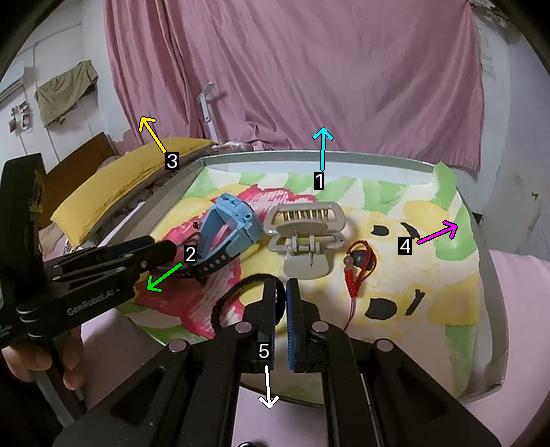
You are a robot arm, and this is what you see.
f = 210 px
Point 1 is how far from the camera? 38.9 inches
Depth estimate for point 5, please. 3.7 inches
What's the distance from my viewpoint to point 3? 52.7 inches
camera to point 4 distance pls 5.6 inches
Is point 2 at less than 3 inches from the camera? no
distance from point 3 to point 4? 79.5 inches
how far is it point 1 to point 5 44.3 inches
